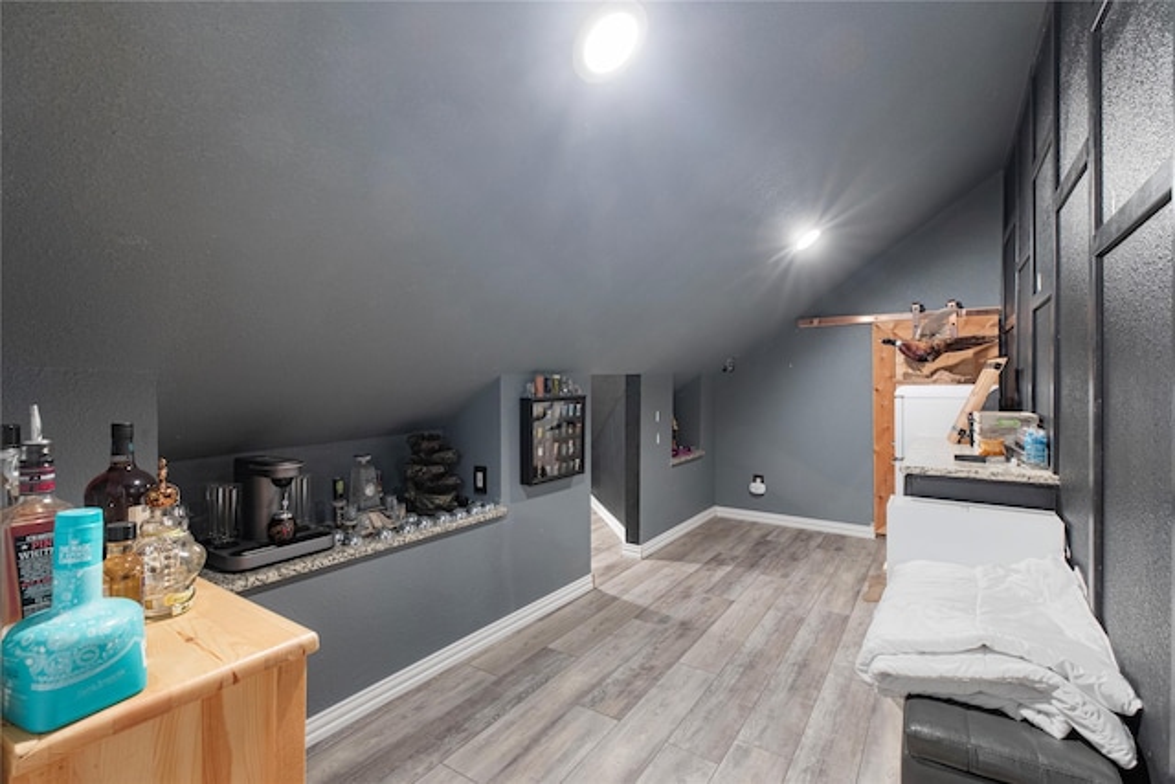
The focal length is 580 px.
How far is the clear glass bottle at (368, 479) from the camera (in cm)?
275.0
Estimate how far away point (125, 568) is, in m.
1.024
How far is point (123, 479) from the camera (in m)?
1.209
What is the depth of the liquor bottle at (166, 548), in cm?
110.3
